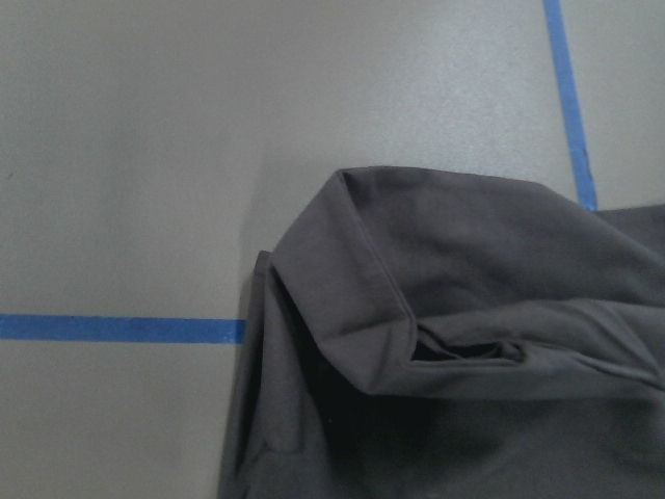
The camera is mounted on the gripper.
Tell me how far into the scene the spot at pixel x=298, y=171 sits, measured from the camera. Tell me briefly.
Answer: From the viewpoint of this photo, the spot at pixel x=298, y=171 is 0.224m away.
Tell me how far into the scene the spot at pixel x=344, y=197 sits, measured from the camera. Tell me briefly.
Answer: From the viewpoint of this photo, the spot at pixel x=344, y=197 is 0.201m away.
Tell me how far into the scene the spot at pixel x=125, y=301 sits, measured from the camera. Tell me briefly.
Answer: From the viewpoint of this photo, the spot at pixel x=125, y=301 is 0.200m away.
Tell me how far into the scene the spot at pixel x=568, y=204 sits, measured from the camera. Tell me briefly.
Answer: From the viewpoint of this photo, the spot at pixel x=568, y=204 is 0.223m away.
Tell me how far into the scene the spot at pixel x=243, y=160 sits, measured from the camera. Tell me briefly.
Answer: From the viewpoint of this photo, the spot at pixel x=243, y=160 is 0.223m away.
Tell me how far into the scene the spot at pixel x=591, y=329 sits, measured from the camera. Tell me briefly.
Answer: From the viewpoint of this photo, the spot at pixel x=591, y=329 is 0.198m away.
